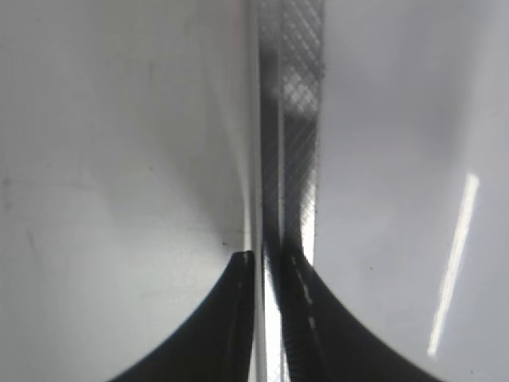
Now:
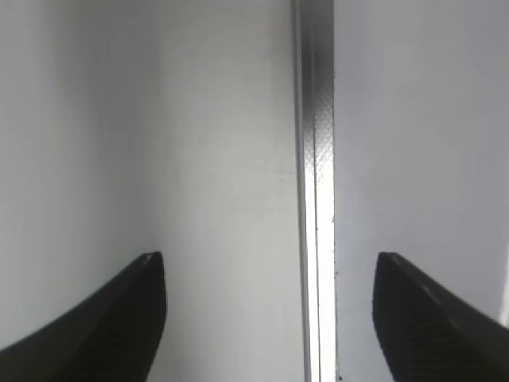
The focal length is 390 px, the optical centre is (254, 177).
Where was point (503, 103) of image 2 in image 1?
out of view
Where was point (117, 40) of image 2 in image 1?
out of view
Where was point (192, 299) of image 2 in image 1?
out of view
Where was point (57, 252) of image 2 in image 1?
out of view
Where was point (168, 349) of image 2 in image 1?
out of view
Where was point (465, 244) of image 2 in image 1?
out of view
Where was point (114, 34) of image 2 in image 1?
out of view
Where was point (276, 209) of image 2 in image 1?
hidden
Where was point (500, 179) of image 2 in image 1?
out of view
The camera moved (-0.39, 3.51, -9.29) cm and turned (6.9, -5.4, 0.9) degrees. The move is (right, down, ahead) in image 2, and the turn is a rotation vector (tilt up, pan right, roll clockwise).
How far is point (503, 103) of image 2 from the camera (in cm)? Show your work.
In image 1: out of view, so can't triangulate
Depth by eye: about 20.4 cm
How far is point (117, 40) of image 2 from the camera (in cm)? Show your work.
In image 1: out of view, so can't triangulate
Depth by eye: about 19.1 cm
